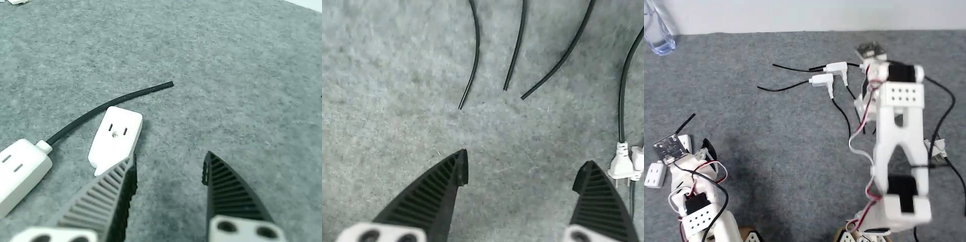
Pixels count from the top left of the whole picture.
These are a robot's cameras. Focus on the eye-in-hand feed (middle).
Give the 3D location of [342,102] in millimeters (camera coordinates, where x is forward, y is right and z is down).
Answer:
(218, -140, -17)

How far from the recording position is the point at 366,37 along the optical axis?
0.200m

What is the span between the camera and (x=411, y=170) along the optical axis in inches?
9.60

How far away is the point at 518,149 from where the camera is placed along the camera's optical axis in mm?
238

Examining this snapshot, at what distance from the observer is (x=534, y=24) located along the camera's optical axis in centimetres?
20.0

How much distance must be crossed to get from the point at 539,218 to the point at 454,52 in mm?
207

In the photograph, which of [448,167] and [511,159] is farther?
[511,159]

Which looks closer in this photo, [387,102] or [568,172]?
[387,102]

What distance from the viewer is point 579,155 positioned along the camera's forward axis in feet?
0.792

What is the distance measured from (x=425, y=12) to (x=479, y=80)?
73 millimetres

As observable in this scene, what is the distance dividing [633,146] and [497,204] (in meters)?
0.159

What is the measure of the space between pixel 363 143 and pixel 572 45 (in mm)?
224

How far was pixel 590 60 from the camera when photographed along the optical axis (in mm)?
210

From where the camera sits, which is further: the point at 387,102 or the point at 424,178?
the point at 387,102

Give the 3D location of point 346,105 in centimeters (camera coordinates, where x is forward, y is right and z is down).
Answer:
(21.9, -13.6, -1.5)

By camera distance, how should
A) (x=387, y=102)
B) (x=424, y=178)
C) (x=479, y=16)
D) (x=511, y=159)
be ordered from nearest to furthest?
1. (x=424, y=178)
2. (x=479, y=16)
3. (x=387, y=102)
4. (x=511, y=159)

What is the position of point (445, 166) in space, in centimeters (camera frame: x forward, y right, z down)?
(11.1, -2.0, 2.2)

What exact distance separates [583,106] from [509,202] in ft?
0.432

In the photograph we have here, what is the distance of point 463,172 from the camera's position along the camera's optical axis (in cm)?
11.6

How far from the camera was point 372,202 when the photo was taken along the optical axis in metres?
0.256

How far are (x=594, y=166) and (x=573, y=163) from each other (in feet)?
0.453

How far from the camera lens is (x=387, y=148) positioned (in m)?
0.235

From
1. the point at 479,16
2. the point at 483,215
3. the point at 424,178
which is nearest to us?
the point at 424,178
